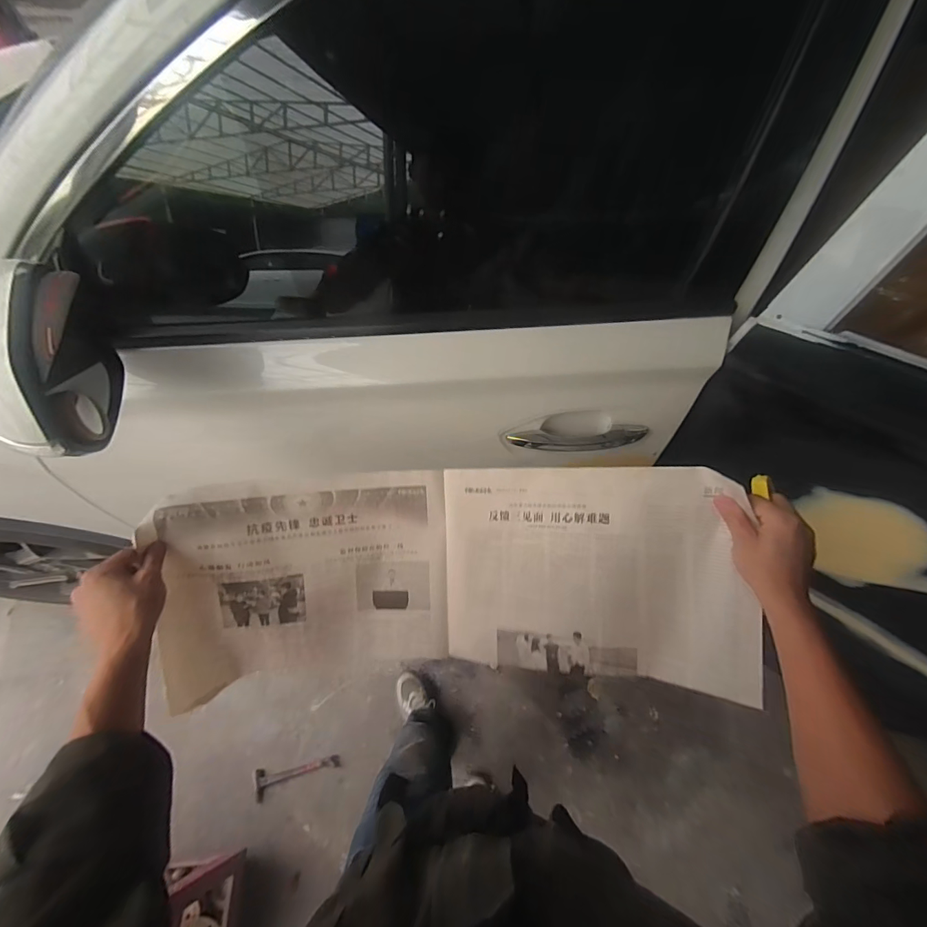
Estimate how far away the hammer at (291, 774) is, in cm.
122.8
